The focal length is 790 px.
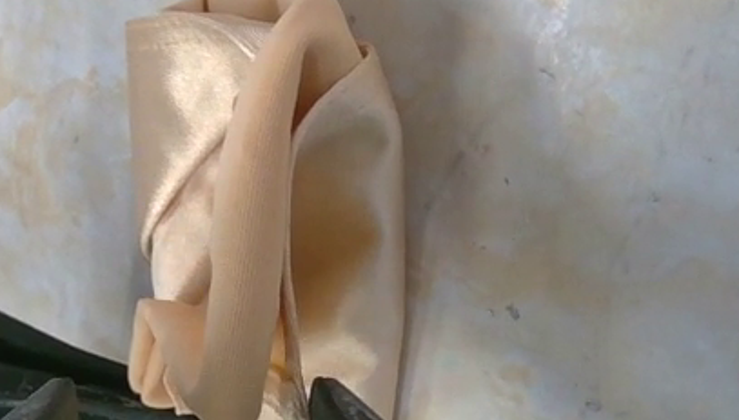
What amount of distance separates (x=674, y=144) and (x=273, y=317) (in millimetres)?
75

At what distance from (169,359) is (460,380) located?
0.206ft

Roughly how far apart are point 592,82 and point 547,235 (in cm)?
2.8

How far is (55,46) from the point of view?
264 mm

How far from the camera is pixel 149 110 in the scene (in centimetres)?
19.1

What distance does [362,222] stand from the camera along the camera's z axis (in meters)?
0.166

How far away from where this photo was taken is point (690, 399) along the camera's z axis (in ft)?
0.457

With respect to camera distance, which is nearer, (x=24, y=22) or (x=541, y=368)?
(x=541, y=368)

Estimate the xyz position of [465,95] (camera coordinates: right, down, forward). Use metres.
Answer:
(0.018, -0.022, 0.161)

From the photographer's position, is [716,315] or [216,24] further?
[216,24]

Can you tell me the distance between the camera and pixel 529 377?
0.158m

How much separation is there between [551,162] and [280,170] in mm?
49

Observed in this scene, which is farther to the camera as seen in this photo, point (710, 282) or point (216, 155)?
point (216, 155)

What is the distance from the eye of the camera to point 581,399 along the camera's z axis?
0.152 m

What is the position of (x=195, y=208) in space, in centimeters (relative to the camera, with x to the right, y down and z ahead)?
(-4.3, -0.1, 19.1)

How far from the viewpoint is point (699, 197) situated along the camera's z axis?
0.136 m

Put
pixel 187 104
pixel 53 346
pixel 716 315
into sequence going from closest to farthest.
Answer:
pixel 716 315, pixel 187 104, pixel 53 346

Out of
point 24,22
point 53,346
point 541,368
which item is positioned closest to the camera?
point 541,368

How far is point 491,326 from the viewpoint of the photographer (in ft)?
0.534

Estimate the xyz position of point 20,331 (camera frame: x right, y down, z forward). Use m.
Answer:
(-0.096, 0.033, 0.203)

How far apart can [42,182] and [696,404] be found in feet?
0.760

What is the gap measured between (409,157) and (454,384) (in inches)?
1.92

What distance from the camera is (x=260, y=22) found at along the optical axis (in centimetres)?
17.2
